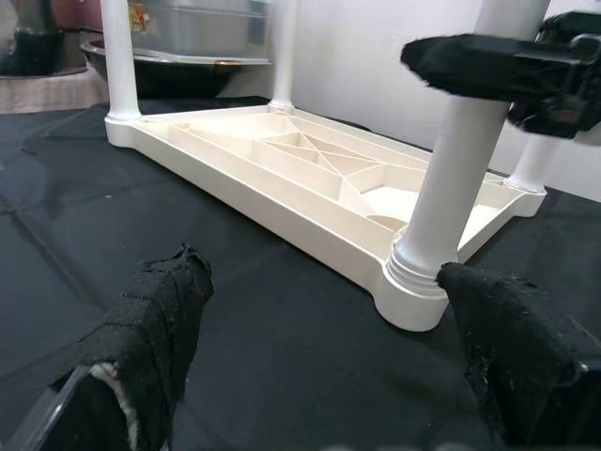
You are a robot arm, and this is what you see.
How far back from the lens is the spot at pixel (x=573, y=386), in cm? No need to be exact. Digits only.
6
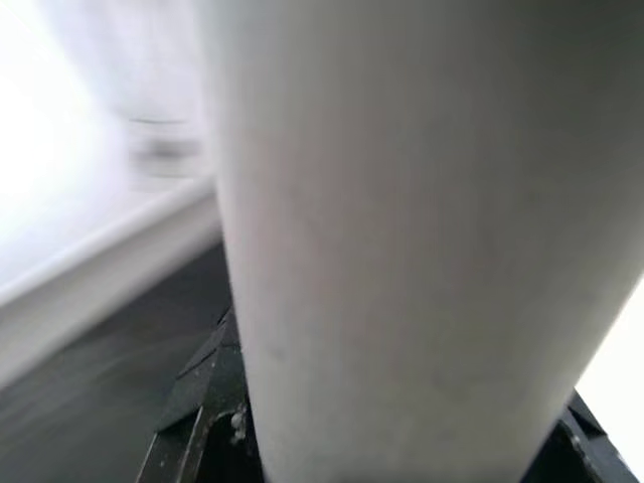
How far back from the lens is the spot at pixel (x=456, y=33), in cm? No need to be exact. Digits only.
4
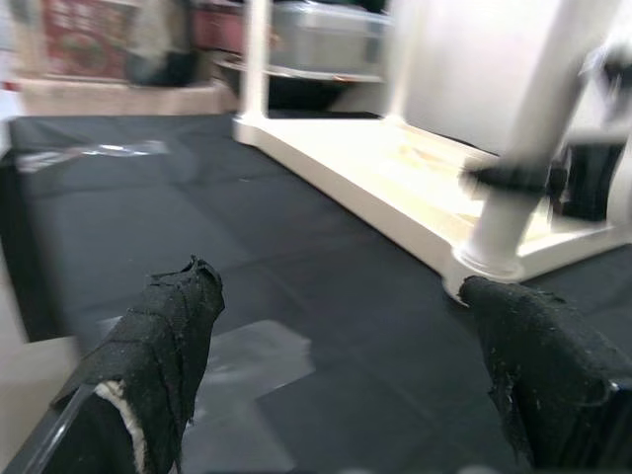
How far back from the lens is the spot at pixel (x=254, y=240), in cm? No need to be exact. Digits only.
35
